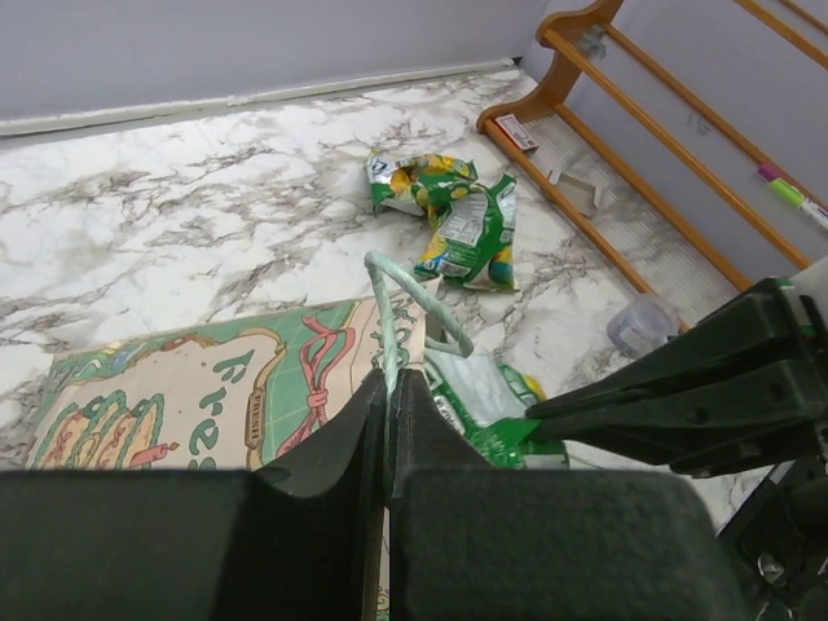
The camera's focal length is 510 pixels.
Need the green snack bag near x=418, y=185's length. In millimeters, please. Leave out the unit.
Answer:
109
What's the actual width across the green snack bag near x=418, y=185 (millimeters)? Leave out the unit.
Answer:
67
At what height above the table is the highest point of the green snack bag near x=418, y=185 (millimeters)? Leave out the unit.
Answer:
91
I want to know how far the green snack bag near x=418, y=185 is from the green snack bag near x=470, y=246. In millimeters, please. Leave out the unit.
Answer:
93
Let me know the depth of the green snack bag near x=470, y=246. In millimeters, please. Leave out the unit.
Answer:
531
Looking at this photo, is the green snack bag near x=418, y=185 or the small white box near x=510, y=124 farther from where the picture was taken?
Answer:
small white box
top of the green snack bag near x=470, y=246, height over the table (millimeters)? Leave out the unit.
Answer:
94
